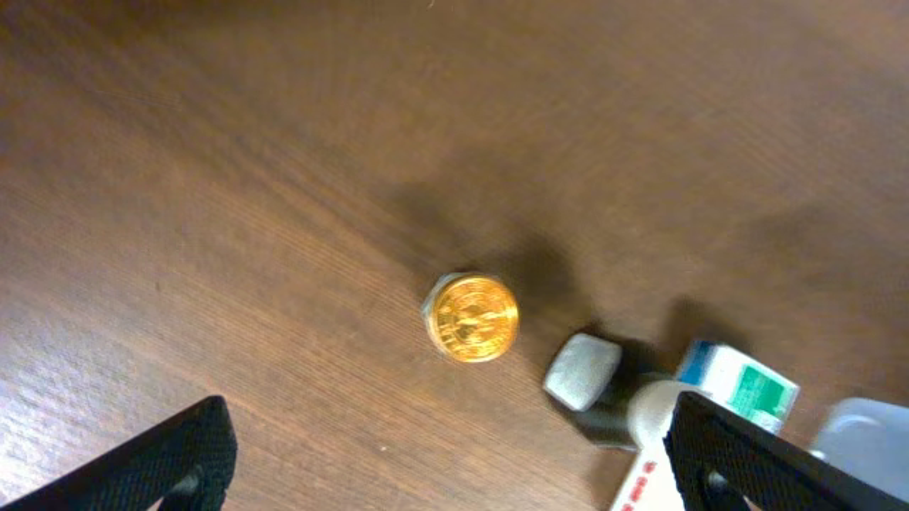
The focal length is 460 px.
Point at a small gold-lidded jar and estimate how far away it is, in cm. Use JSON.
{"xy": [472, 304], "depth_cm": 20.9}
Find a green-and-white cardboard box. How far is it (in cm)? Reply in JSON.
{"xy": [740, 382], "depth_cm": 24.7}
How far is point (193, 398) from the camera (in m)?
0.241
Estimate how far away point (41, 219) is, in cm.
23.7
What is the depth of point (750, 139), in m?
0.290
